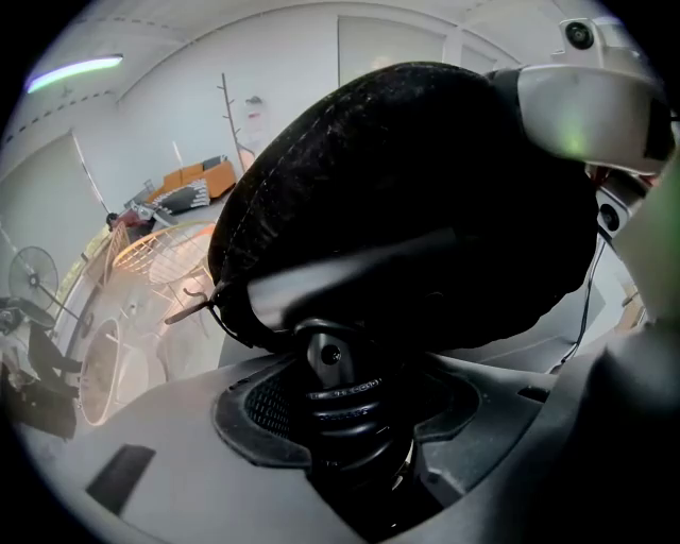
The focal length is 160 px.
Q1. The spot at (196,250) is less than 270 millimeters from camera, true?
A1. Nope

Q2. Out of the spot at (200,324) and the spot at (213,204), which is closer in?
A2. The spot at (200,324)

Q3. Is the spot at (214,183) less than 900 millimeters away from where the picture was taken?
A3. Nope

Q4. Let me know the depth of the spot at (215,341).
A4. 812 millimeters

Q5. Kindly provide the distance between the spot at (213,204) and the spot at (196,250).
A5. 2080 millimeters

Q6. Measure the straight-line distance from the spot at (215,341) to the spot at (200,324).
A6. 206 millimeters

